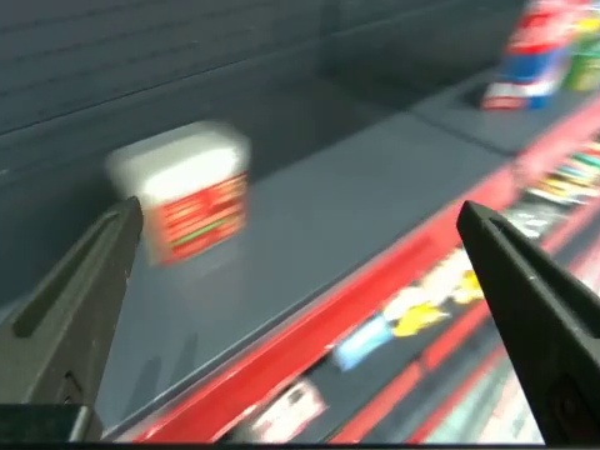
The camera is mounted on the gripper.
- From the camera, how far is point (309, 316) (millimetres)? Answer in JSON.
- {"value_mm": 311}
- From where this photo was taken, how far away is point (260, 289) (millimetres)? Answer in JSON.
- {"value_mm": 317}
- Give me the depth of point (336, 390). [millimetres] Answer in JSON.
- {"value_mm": 695}
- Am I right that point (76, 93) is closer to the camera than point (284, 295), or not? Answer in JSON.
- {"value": false}
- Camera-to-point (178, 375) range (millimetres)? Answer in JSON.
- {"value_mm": 269}
